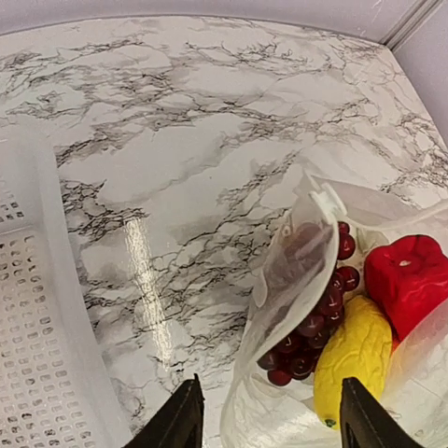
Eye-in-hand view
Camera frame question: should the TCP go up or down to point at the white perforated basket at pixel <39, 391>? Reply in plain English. To point straight at the white perforated basket at pixel <39, 391>, the robot's hand shifts in its camera picture down.
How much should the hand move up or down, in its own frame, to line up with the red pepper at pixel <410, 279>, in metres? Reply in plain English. For the arm to point straight at the red pepper at pixel <410, 279>, its up/down shift in the tool frame is 0.035 metres down.
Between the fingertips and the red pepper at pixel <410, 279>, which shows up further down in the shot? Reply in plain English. The fingertips are further down in the shot.
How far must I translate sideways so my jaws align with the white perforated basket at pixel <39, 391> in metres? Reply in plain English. Compared with the fingertips, the white perforated basket at pixel <39, 391> sits off to the side by 0.196 metres to the left.
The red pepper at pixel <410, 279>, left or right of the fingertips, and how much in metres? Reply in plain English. Compared with the fingertips, the red pepper at pixel <410, 279> sits off to the side by 0.103 metres to the right.
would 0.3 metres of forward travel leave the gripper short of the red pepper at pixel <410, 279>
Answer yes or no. no
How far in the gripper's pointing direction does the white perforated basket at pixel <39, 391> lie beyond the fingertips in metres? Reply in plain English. Along the tool axis, the white perforated basket at pixel <39, 391> sits beyond the tool tip by 0.058 metres.
